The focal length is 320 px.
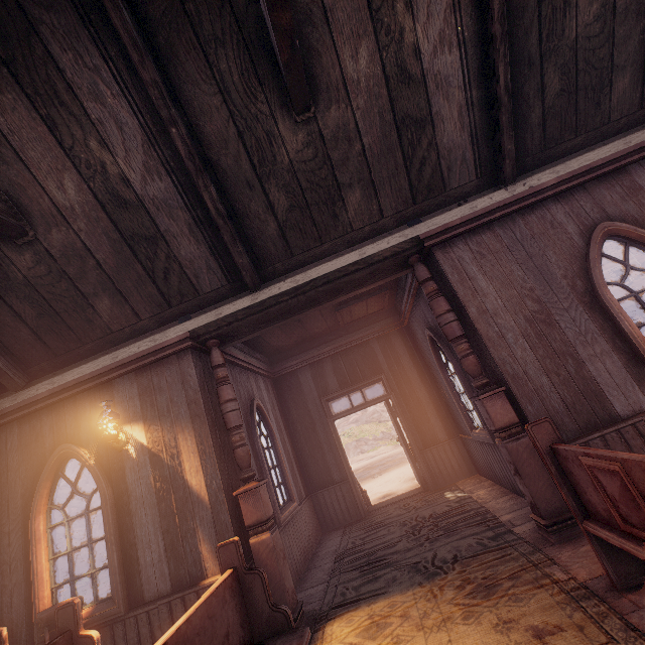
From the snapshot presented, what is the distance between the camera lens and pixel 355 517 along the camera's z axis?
7.31 meters

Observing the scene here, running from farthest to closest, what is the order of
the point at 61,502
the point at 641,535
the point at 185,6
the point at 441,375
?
1. the point at 61,502
2. the point at 441,375
3. the point at 185,6
4. the point at 641,535

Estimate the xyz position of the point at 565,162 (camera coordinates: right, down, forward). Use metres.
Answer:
(3.46, -2.27, 4.59)

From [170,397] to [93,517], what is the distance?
2915 centimetres

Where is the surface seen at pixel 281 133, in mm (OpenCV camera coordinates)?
(-527, -2438, 4160)

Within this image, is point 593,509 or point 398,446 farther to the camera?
point 398,446

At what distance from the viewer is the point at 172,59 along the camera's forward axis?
3697 mm

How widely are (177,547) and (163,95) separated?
5.39m

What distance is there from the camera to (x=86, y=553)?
22.1m

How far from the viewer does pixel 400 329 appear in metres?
8.41

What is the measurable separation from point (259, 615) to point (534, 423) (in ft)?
9.78

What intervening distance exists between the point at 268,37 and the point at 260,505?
559cm

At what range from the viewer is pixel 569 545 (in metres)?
3.34

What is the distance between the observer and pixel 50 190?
13.4ft

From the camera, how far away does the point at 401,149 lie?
444 cm

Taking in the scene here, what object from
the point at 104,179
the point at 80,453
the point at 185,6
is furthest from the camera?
the point at 80,453

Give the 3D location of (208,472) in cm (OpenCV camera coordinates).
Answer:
(-150, 197, 424)

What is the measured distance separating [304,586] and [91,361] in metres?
4.72

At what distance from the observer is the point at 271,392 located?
8.06 m

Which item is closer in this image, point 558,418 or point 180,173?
point 558,418

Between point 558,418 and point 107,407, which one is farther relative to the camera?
point 107,407

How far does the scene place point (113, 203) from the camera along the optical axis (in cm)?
423

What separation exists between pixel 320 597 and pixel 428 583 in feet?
5.35
